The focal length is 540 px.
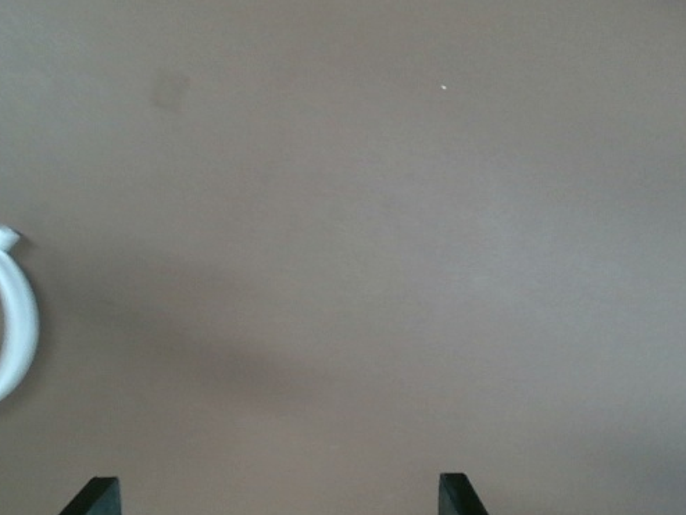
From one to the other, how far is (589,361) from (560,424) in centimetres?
5.8

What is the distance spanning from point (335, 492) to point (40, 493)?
243 millimetres

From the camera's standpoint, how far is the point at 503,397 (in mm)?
451

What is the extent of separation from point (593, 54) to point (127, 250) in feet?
1.322

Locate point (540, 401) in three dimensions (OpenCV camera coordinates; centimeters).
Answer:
(16.6, 12.2, 45.4)

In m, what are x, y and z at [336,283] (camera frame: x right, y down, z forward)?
(-0.005, 0.022, 0.435)

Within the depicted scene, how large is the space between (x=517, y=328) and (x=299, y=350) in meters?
0.181

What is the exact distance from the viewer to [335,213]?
432 millimetres

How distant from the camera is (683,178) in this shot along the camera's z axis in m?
0.457

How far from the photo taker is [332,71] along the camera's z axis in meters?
0.427

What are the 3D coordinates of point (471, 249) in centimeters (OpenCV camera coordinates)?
(10.4, -0.6, 44.3)

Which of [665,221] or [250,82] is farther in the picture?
[665,221]

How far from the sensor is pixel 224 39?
0.418 m

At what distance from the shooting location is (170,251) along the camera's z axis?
0.421 metres

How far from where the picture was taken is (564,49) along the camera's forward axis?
44.3 cm

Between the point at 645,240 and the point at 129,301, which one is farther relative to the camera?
the point at 645,240

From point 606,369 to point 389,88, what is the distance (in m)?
0.295

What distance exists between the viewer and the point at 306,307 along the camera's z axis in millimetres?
433

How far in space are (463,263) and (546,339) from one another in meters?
0.096

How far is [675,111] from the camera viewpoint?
0.453 m
